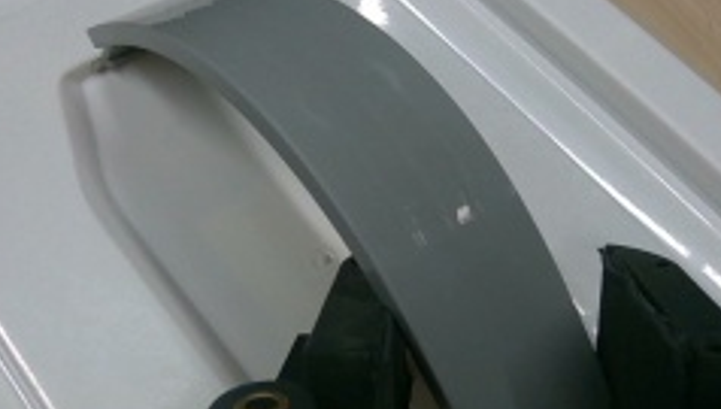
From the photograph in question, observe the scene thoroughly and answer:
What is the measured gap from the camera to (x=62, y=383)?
249mm

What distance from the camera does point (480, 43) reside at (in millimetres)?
313

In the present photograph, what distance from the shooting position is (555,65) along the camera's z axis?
0.307 m

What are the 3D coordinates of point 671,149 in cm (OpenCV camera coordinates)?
(13.7, -2.4, 27.8)

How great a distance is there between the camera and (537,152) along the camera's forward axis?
0.907ft

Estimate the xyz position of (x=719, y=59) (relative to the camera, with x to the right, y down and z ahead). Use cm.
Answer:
(17.3, -7.1, 30.3)

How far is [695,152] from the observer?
0.273m

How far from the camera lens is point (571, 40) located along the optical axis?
303mm

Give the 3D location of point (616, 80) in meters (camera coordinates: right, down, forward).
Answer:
(0.116, -0.056, 0.290)

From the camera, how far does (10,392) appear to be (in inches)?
9.77

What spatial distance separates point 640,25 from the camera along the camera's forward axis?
0.314m

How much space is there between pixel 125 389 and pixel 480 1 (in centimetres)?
23.7

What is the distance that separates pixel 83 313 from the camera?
0.260m
